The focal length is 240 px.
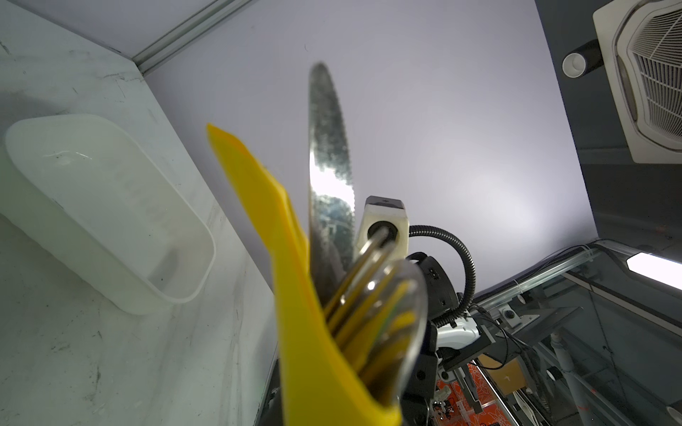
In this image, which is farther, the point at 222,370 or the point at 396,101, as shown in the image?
the point at 396,101

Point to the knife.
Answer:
(329,165)

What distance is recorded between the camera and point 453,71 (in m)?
0.64

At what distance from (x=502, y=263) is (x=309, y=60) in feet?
2.61

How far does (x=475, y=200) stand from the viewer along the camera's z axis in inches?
27.78

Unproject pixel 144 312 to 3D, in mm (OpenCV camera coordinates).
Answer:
(-247, 125, 310)

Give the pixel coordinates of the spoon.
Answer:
[404,316]

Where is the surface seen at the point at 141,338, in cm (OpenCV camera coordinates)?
(-24.6, 15.3, 30.5)

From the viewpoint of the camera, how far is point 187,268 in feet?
1.31

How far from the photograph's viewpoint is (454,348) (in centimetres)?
38.6

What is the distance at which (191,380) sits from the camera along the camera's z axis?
34.1 centimetres

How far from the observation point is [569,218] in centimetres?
71.4

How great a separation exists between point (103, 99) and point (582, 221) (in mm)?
1209

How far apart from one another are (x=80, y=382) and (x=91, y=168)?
26.1cm

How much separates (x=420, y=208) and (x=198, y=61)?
2.340 ft

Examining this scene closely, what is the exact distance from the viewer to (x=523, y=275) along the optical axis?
0.75m

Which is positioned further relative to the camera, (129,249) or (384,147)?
(384,147)

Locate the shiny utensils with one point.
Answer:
(350,258)

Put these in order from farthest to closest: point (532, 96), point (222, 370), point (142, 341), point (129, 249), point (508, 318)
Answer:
point (508, 318) → point (532, 96) → point (222, 370) → point (129, 249) → point (142, 341)

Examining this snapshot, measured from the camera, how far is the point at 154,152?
49.2cm
